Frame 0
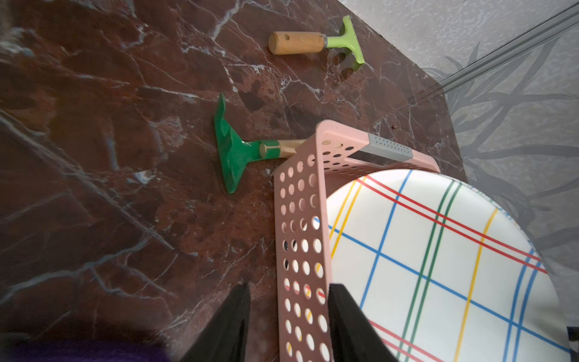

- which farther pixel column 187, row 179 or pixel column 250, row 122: pixel column 250, row 122
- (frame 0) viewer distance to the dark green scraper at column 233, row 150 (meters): 0.180
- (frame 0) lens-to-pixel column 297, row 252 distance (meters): 0.160
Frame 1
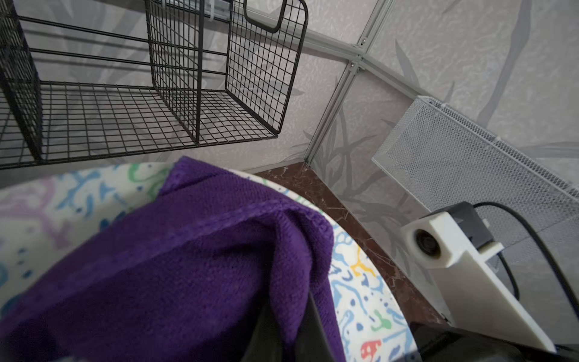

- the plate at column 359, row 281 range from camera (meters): 0.117
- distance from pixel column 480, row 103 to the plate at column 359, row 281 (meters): 0.575
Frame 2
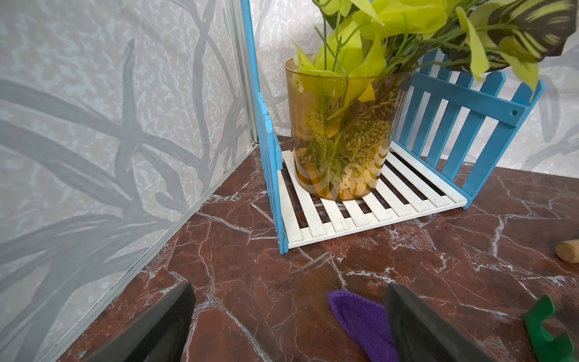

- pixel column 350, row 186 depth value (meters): 0.295
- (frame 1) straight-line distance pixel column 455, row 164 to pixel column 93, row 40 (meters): 0.737
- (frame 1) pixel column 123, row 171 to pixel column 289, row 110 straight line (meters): 0.586
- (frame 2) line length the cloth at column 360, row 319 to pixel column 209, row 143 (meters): 0.390
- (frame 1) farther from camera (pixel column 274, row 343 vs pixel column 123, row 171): pixel column 123, row 171
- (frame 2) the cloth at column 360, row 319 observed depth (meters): 0.197
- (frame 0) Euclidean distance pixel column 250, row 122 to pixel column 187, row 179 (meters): 0.085
